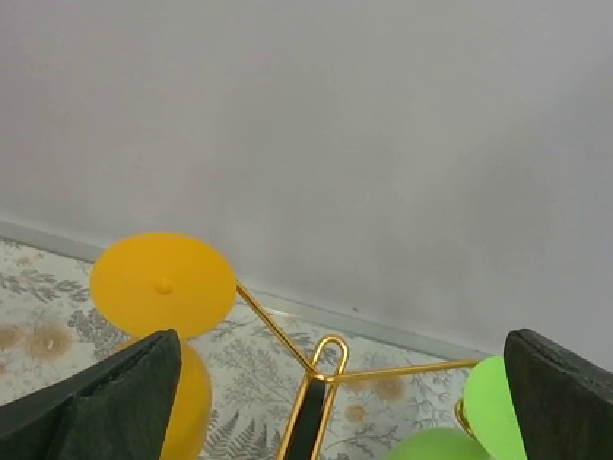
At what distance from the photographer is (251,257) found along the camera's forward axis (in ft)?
2.171

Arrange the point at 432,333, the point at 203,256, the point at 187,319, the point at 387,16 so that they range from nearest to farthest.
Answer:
the point at 187,319 < the point at 203,256 < the point at 387,16 < the point at 432,333

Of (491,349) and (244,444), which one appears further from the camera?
(491,349)

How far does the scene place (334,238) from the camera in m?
0.617

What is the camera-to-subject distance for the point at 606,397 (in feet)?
0.296

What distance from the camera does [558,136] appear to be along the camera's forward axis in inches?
19.04

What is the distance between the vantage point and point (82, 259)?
66.5 cm

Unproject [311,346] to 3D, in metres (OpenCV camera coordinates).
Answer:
(0.006, 0.134, 0.648)

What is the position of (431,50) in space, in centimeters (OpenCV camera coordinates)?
(9.9, -14.1, 45.3)

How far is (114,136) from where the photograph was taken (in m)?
0.569

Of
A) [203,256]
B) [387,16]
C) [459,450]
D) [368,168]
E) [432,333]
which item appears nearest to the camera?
[203,256]

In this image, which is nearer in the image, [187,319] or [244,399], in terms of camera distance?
[187,319]

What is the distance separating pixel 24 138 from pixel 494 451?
528mm

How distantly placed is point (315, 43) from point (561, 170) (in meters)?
0.245

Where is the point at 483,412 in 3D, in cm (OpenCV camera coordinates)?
(9.9, 10.1, 30.5)

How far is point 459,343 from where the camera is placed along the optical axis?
70.0cm

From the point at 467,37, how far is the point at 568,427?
39.2 cm

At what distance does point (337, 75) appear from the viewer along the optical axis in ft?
1.580

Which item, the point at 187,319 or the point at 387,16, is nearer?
the point at 187,319

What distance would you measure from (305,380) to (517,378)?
0.594 feet

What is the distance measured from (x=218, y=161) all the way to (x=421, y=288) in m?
0.267

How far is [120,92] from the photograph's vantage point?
532 mm

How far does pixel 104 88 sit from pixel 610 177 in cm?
46.4
